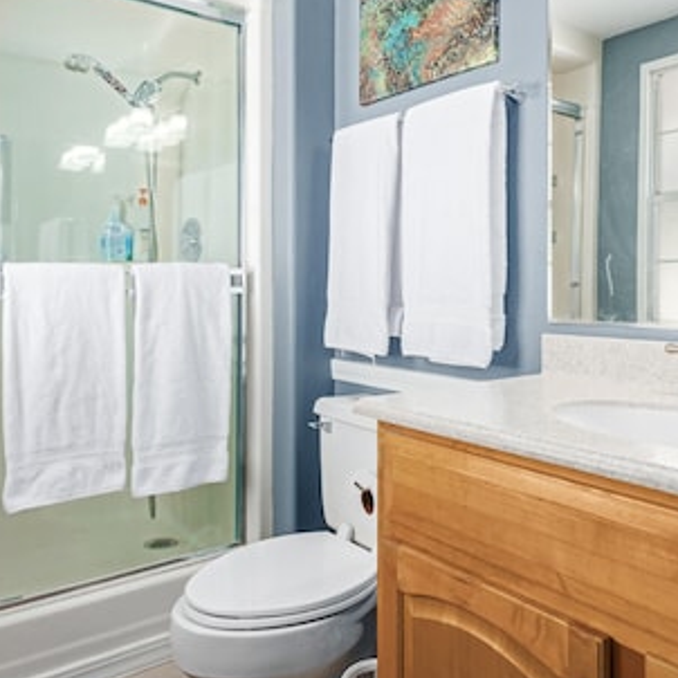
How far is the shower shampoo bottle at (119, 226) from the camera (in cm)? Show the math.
Edge pixels: (119, 197), (119, 262)
Actual size ≈ 19.7 cm
Size in the image = 262 − 197 = 65 px
Focal length ≈ 640 px
Depth = focal length × actual size ÷ size in the image = 640 × 19.7 ÷ 65 = 194.0 cm
